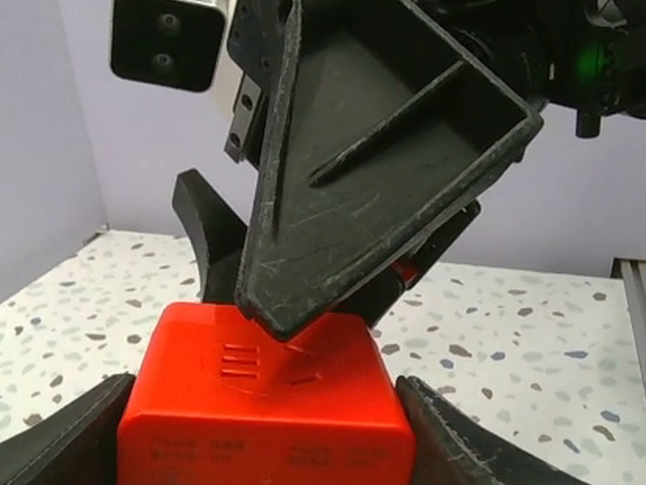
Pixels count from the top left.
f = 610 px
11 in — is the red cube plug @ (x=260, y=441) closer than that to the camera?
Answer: Yes.
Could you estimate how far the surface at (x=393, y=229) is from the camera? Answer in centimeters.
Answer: Approx. 13.0 cm.
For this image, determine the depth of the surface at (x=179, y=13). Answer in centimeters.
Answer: Approx. 22.7 cm.
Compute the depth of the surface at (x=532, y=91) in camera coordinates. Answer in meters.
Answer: Approx. 0.252 m.
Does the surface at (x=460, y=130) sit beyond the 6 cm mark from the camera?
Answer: Yes.
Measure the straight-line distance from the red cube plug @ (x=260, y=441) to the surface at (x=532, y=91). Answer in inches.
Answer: Approx. 7.6 in.
